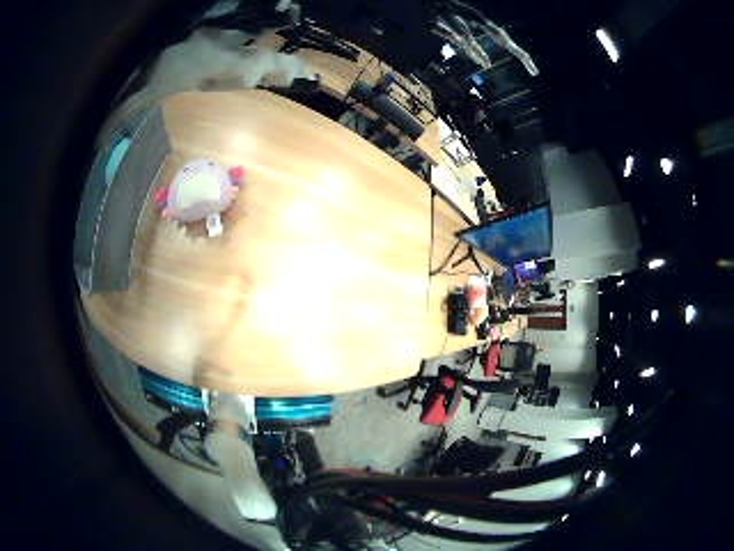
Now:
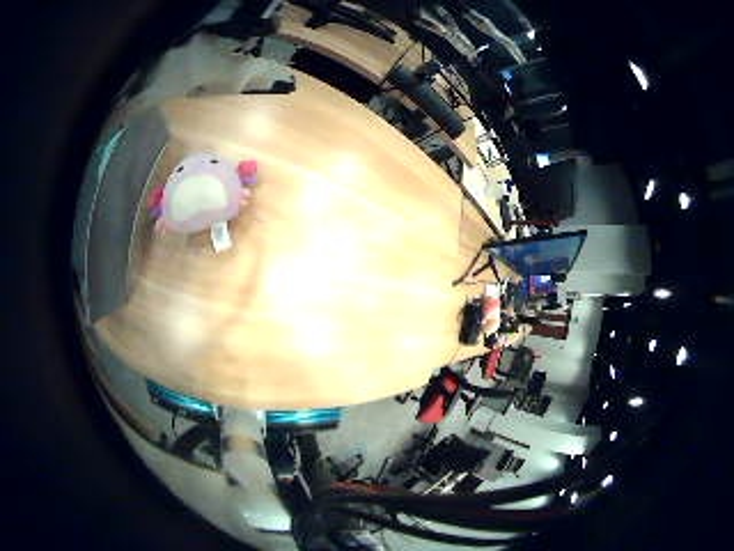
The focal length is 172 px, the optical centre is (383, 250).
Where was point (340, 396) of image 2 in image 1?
[329, 383]
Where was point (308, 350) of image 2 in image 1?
[293, 332]
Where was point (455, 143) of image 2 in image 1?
[417, 144]
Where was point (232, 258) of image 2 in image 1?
[225, 247]
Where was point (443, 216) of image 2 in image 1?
[414, 211]
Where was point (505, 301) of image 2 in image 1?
[493, 293]
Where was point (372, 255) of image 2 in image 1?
[348, 244]
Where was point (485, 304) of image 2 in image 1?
[468, 292]
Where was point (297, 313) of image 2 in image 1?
[281, 296]
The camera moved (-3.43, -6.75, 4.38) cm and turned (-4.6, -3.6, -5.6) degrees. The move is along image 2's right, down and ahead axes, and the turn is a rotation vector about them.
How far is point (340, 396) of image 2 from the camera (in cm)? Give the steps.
Same point in image 1: (329, 383)
Lens distortion: too large to triangulate
Depth ≈ 31.7 cm
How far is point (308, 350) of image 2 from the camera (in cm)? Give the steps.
Same point in image 1: (293, 332)
Lens distortion: too large to triangulate
Depth ≈ 28.9 cm
